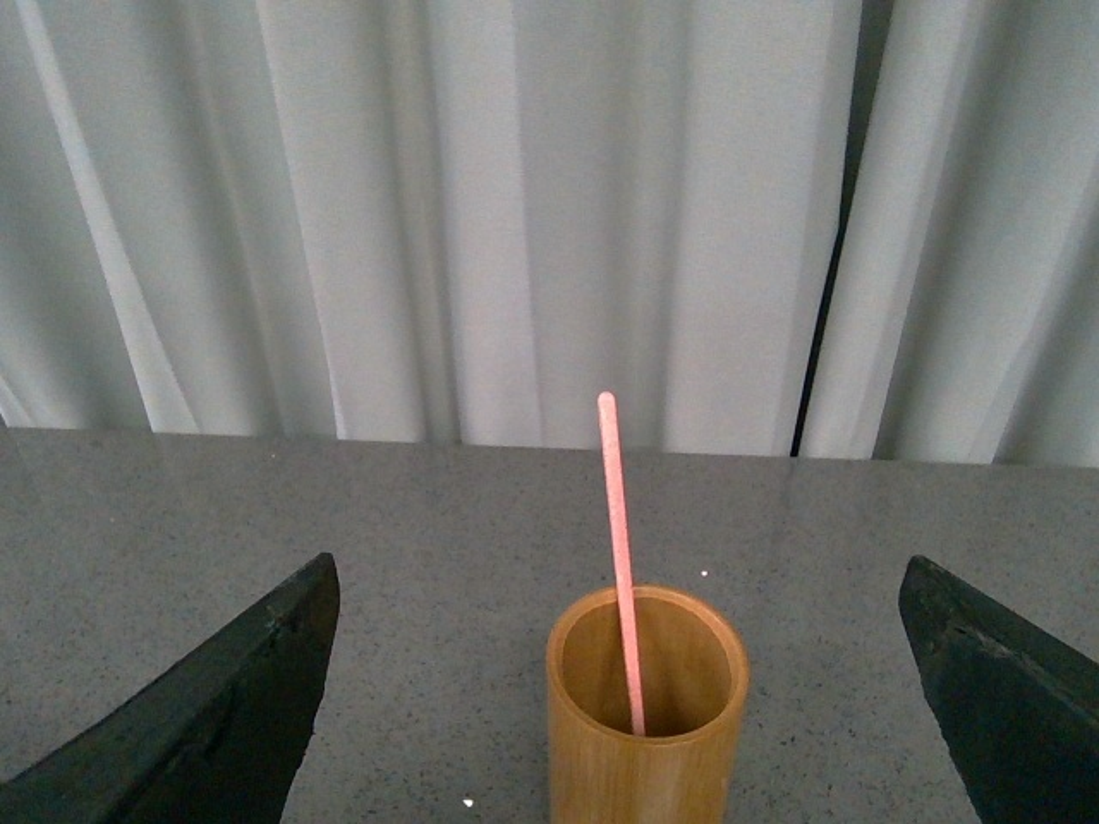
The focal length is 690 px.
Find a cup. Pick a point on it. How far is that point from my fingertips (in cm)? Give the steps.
Where the fingertips would meet: pixel (603, 574), depth ≈ 10.0 cm
Cup: pixel (670, 773), depth ≈ 25.3 cm
Forward = object depth - fingertip depth = 25.3 - 10.0 = 15.3 cm
Right of the fingertips ≈ 3.7 cm
Down from the fingertips ≈ 10.9 cm
Straight-line distance = sqrt(forward^2 + right^2 + down^2) = sqrt(15.3^2 + 3.7^2 + 10.9^2) = 19.1 cm
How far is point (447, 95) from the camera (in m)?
0.506
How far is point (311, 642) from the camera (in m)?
0.089
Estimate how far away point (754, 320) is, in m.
0.575
